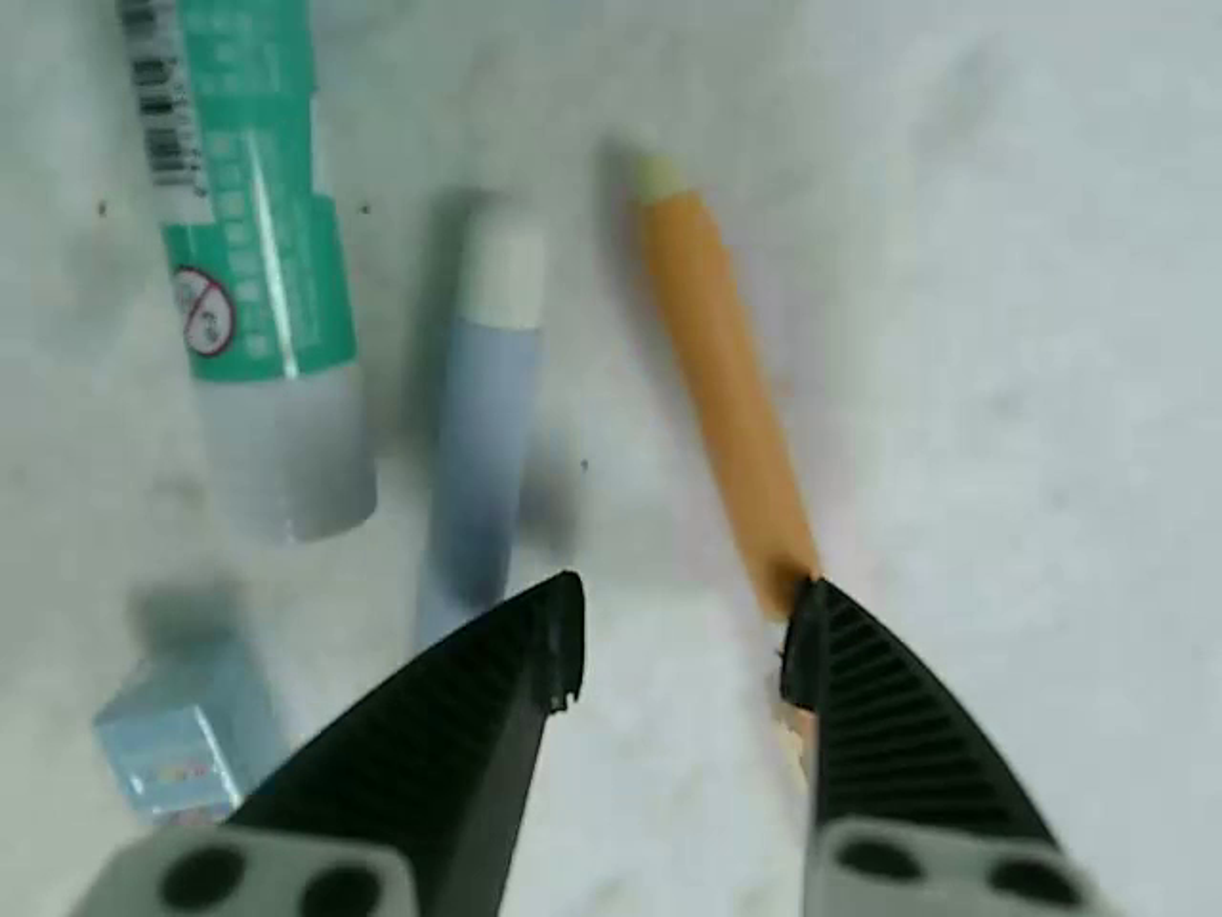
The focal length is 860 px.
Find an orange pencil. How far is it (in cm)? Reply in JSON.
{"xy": [724, 365], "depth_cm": 13.7}
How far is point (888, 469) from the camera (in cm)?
15.2
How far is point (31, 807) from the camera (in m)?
0.156
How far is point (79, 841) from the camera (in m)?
0.161
